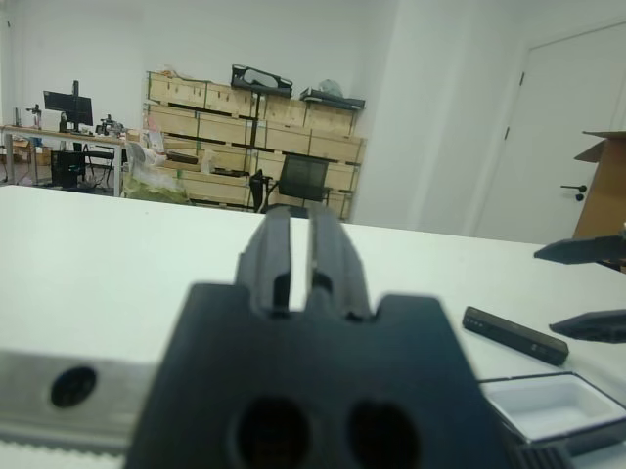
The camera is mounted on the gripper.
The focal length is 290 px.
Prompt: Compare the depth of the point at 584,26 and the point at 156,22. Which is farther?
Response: the point at 156,22

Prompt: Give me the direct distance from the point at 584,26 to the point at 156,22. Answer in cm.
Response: approximately 337 cm

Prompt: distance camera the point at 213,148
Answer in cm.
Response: approximately 288 cm

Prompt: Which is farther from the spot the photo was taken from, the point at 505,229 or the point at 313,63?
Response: the point at 313,63

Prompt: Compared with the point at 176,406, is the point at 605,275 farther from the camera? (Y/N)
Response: Y

